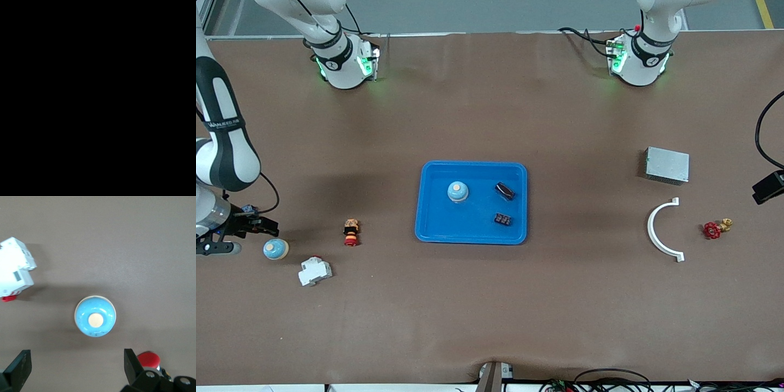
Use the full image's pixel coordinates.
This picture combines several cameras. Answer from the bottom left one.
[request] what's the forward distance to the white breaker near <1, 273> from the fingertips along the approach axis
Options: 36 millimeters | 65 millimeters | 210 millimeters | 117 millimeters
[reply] 65 millimeters
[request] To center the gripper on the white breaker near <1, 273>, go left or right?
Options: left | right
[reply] left
